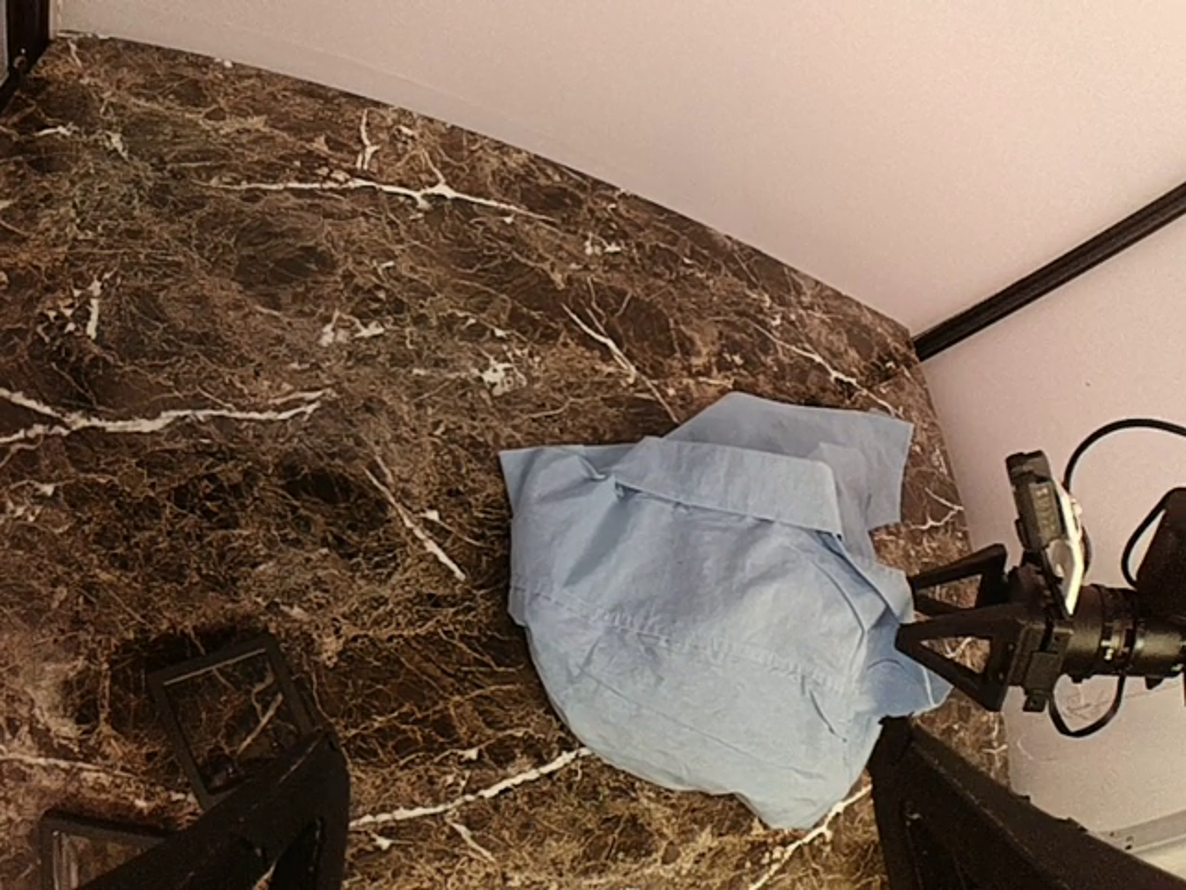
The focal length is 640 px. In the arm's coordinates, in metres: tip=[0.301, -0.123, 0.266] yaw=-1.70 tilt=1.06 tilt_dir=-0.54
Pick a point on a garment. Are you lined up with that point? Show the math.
Garment: at (706, 603)
Spot straight below the gripper: (312, 752)
Error right in the image ≈ 0.185 m
Error up in the image ≈ 0.089 m
Image right, in the arm's axes = (cos(yaw), sin(yaw)) = (cos(-1.70), sin(-1.70)) = (-0.129, -0.992)
Image up, in the arm's axes = (-sin(yaw), cos(yaw)) = (0.992, -0.129)
Move = error right · image right + error up · image up = 0.185 · (-0.129, -0.992) + 0.089 · (0.992, -0.129) = (0.064, -0.195) m
Goal = tip + move = (0.301, -0.123) + (0.064, -0.195) = (0.365, -0.318) m
Distance to move = √(0.064² + (-0.195)²) = 0.205 m
Lined up (within 0.02 m)? 0.205 ≥ 0.02, so no
